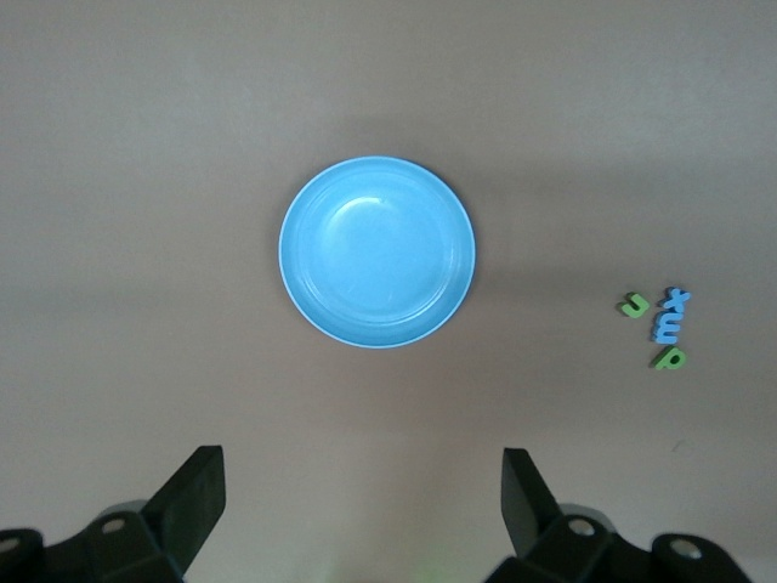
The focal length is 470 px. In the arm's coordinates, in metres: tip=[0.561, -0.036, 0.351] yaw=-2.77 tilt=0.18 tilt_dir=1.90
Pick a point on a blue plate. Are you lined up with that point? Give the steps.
Blue plate: pixel (378, 252)
Spot straight below the gripper: (384, 268)
Error right in the image: about -0.007 m
Error up in the image: about 0.019 m
Image right, in the arm's axes = (cos(yaw), sin(yaw)) = (cos(-2.77), sin(-2.77)) = (-0.932, -0.363)
Image up, in the arm's axes = (-sin(yaw), cos(yaw)) = (0.363, -0.932)
Move = error right * image right + error up * image up = -0.007 * (-0.932, -0.363) + 0.019 * (0.363, -0.932) = (0.013, -0.015) m
Target = tip + move = (0.561, -0.036) + (0.013, -0.015) = (0.574, -0.051) m
Length of the move = sqrt(0.013^2 + (-0.015)^2) = 0.01985 m
Lined up (within 0.02 m)? 0.01985 < 0.02, so yes
